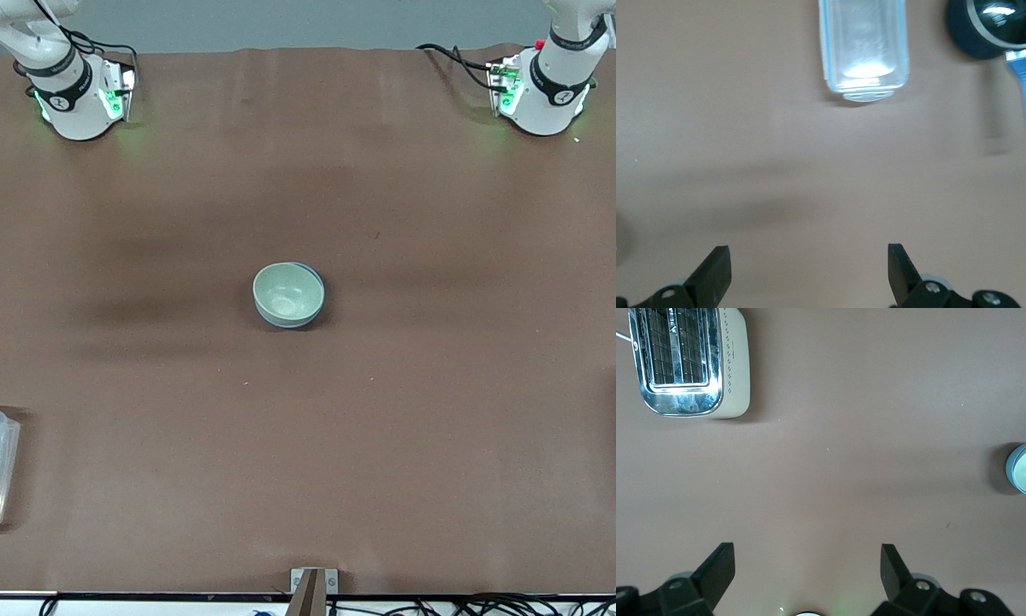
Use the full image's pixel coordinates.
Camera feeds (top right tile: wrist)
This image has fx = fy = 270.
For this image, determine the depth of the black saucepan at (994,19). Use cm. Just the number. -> 43.8
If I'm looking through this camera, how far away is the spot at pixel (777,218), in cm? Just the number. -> 51.8
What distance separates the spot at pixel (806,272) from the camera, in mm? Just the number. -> 529
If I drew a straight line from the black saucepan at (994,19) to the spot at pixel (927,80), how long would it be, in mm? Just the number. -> 140
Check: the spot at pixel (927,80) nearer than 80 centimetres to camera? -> Yes.
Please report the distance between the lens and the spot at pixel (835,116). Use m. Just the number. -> 0.506
